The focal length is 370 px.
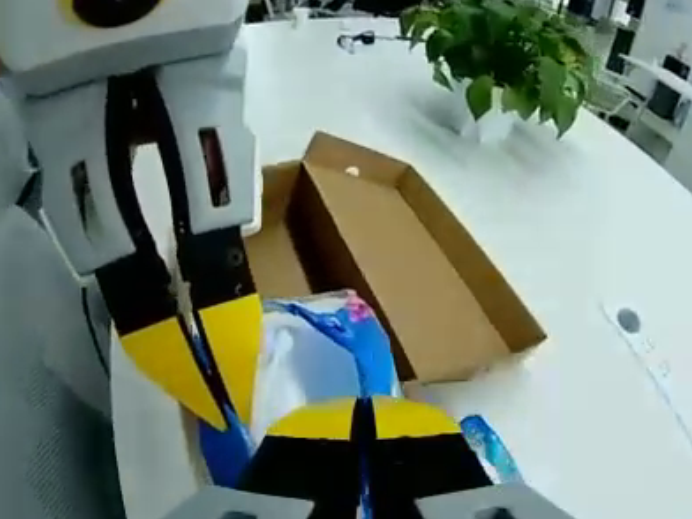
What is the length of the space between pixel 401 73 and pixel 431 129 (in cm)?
33.9

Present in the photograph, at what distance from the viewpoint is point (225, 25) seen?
0.085m

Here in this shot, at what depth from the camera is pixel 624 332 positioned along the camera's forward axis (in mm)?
369

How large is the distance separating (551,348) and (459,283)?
13.1cm

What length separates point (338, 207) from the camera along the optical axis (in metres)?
0.377

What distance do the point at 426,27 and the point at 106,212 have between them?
64.8 centimetres

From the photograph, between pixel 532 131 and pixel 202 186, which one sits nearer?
pixel 202 186

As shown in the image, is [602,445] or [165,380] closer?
[165,380]

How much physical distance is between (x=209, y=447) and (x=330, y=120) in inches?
26.12

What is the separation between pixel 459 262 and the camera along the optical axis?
1.345 ft

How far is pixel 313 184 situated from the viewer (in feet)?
1.301

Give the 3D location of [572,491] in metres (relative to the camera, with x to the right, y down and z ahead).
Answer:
(0.205, 0.222, 0.249)

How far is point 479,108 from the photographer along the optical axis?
0.519 m

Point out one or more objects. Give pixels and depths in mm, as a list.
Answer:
- shoe box (398, 269): 348 mm
- potted plant (503, 46): 475 mm
- white bench (645, 221): 526 mm

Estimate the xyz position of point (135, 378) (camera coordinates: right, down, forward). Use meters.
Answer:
(-0.212, 0.122, 0.318)

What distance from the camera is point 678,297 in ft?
1.324

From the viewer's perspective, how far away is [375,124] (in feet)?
2.244
